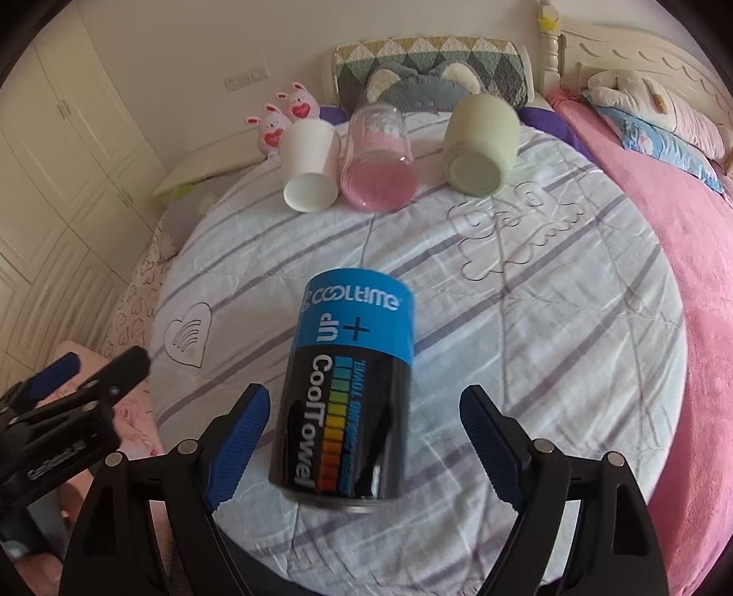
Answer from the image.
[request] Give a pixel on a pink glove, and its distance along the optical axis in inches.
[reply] not in frame
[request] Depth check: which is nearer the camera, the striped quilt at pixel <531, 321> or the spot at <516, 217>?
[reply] the striped quilt at pixel <531, 321>
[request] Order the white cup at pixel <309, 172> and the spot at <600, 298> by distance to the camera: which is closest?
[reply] the spot at <600, 298>
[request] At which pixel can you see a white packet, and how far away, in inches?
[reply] not in the image
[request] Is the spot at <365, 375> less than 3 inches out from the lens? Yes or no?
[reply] no
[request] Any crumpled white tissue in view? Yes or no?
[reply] no
